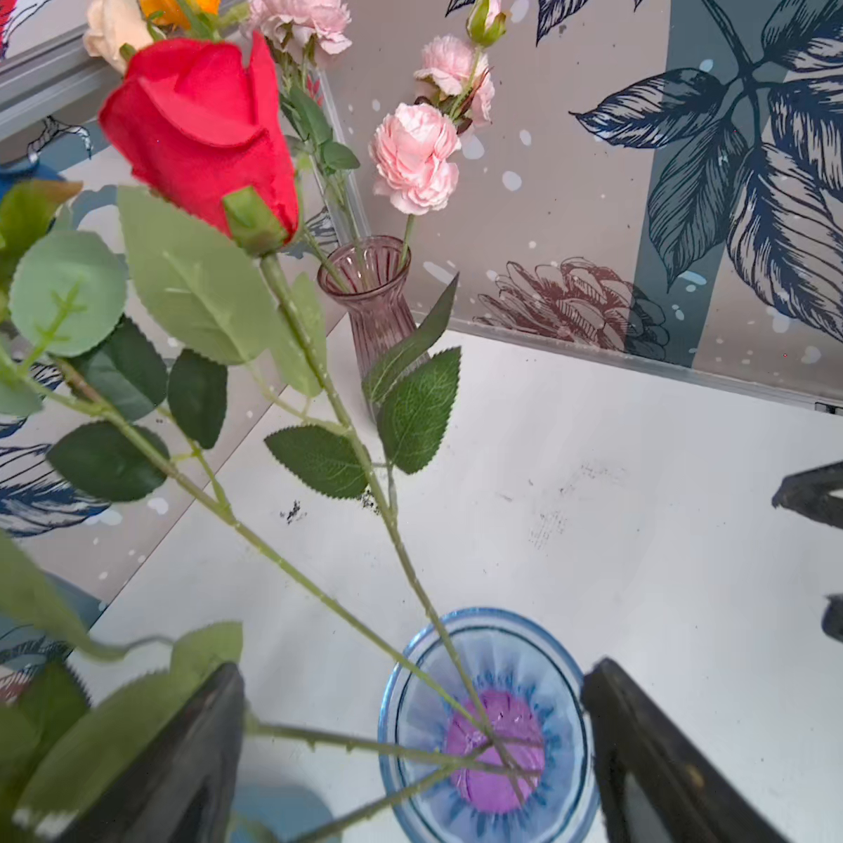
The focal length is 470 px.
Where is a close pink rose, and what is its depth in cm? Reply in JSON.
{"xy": [413, 145], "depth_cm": 35.1}
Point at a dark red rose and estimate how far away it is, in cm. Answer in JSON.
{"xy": [188, 118], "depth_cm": 12.3}
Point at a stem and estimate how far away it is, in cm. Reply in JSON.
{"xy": [441, 774], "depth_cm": 22.5}
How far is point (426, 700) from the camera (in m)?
0.241
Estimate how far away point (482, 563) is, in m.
0.489
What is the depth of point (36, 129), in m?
0.414
